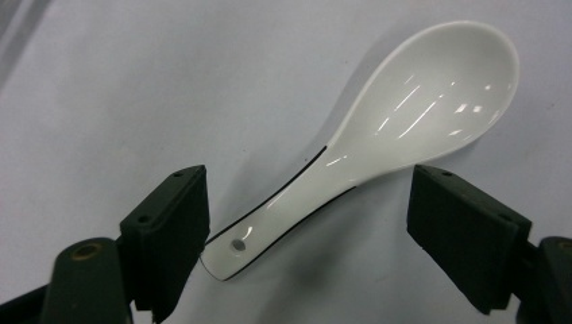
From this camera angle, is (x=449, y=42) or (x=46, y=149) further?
(x=46, y=149)

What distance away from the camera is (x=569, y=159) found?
11.4 cm

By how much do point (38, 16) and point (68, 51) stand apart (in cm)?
2.1

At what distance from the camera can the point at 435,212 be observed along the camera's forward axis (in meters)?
0.082

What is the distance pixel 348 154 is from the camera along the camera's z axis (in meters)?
0.112

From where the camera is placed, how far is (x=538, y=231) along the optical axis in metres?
0.115

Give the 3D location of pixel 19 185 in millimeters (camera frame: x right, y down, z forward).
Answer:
(-117, 10, 128)

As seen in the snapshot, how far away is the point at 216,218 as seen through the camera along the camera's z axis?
0.402 feet

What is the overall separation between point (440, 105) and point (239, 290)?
0.351 feet

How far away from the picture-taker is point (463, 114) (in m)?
0.106

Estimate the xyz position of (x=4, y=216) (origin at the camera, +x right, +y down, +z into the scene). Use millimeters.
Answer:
(-123, 24, 128)

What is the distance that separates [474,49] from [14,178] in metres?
0.193

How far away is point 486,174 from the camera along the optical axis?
0.116 metres

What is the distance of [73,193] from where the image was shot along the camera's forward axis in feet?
0.414

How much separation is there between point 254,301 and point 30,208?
106mm

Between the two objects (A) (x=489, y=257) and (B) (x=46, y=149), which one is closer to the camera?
(A) (x=489, y=257)

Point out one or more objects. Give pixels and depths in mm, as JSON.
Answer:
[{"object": "spoon", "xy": [417, 101], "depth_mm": 100}]

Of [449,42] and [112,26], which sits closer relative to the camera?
[449,42]
